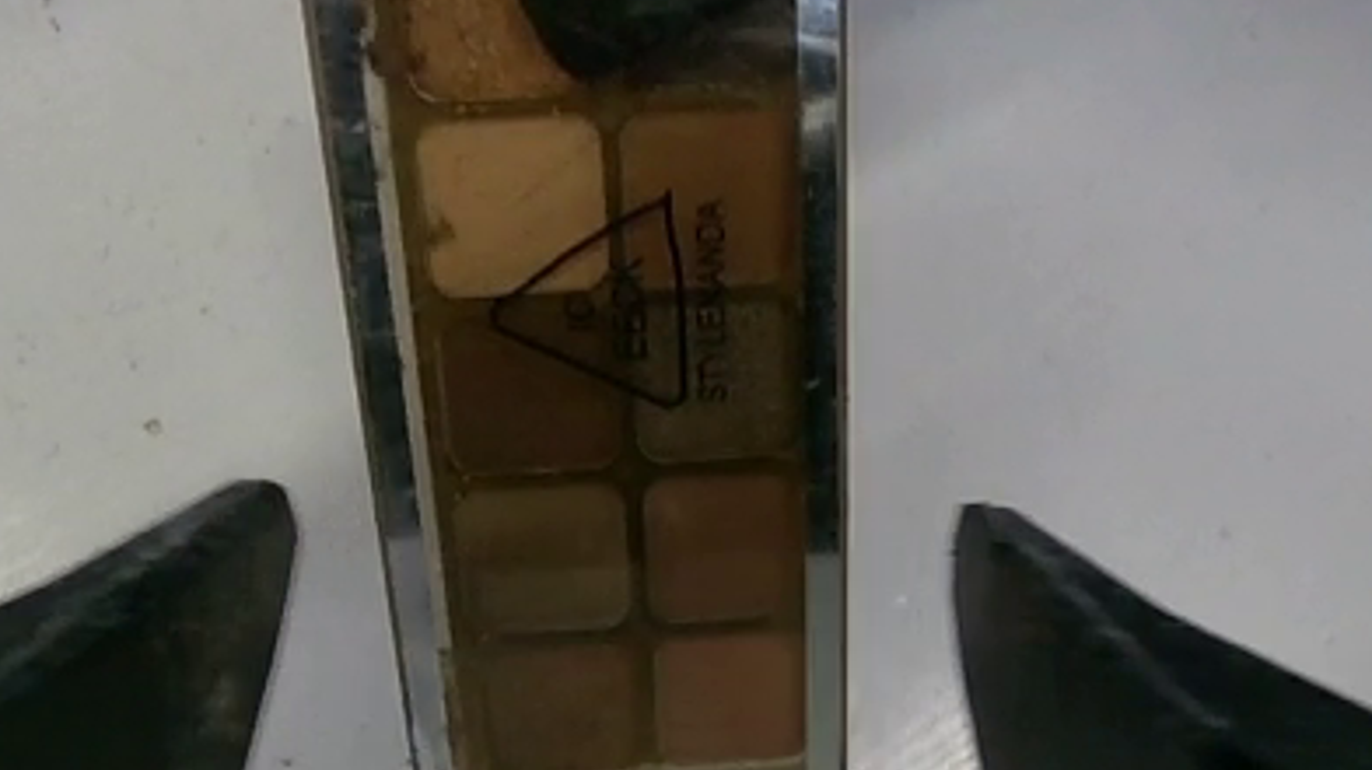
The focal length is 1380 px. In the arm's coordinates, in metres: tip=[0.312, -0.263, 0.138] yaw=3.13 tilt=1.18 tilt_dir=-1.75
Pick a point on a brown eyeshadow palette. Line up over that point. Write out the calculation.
Brown eyeshadow palette: at (586, 267)
Spot straight below the gripper: (612, 530)
Gap right in the picture ~ -0.009 m
Gap up in the picture ~ 0.023 m
Picture right, in the arm's axes = (cos(yaw), sin(yaw)) = (cos(3.13), sin(3.13)) = (-1.000, 0.012)
Picture up, in the arm's axes = (-sin(yaw), cos(yaw)) = (-0.012, -1.000)
Move = gap right * picture right + gap up * picture up = -0.009 * (-1.000, 0.012) + 0.023 * (-0.012, -1.000) = (0.009, -0.023) m
Target = tip + move = (0.312, -0.263) + (0.009, -0.023) = (0.321, -0.286) m
Length of the move = sqrt(0.009**2 + (-0.023)**2) = 0.025 m
Already lined up (within 0.02 m)? 0.025 >= 0.02, so no
